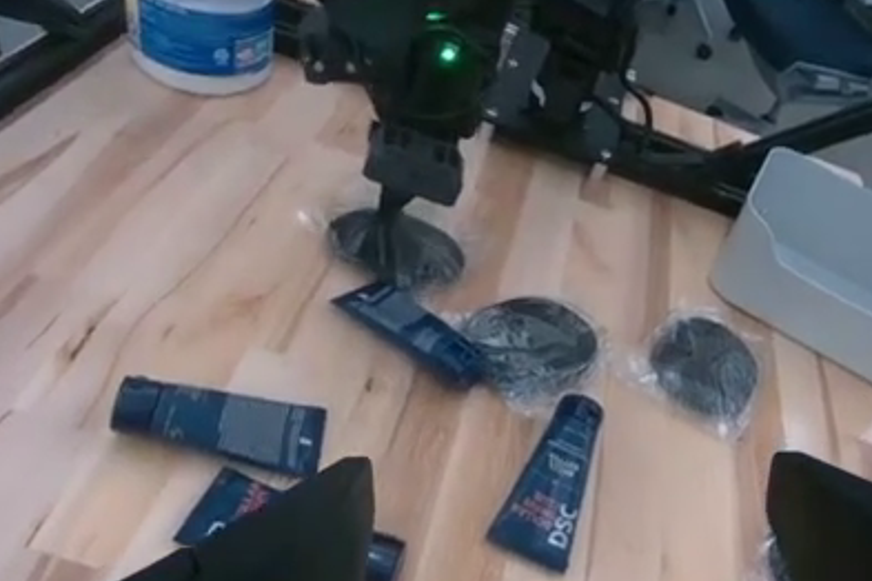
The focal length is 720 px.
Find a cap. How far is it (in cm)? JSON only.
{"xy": [138, 398], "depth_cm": 35.1}
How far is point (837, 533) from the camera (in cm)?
8.8
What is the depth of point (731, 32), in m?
2.85
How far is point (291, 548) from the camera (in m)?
0.07
